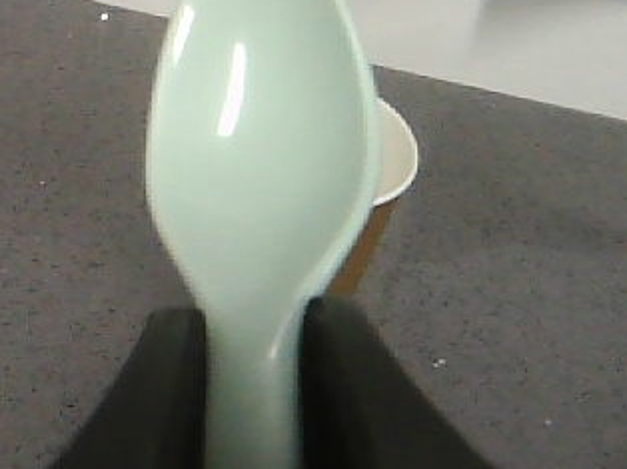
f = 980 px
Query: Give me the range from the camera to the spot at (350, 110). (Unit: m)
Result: Depth: 0.134 m.
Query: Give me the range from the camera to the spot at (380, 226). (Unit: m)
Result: Depth: 0.451 m.
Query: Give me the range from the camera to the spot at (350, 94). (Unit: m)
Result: Depth: 0.135 m.
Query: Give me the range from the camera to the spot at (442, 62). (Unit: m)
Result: Depth: 0.739 m.
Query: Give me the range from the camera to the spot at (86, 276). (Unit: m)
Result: Depth: 0.517 m.
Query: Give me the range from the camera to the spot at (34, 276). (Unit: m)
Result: Depth: 0.512 m.
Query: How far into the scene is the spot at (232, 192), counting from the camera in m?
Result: It's about 0.128 m away.
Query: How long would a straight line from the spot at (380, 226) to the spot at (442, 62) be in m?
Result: 0.321 m
